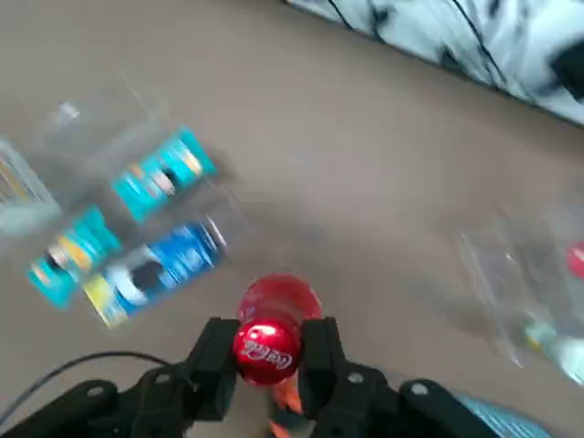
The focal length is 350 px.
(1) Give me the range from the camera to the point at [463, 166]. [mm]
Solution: The point at [463, 166] sits about 544 millimetres away.
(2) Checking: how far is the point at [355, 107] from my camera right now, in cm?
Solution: 53.6 centimetres.
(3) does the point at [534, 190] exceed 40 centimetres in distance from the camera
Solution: yes
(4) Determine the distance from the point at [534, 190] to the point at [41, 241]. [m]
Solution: 0.787 metres
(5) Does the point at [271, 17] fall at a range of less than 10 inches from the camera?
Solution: no
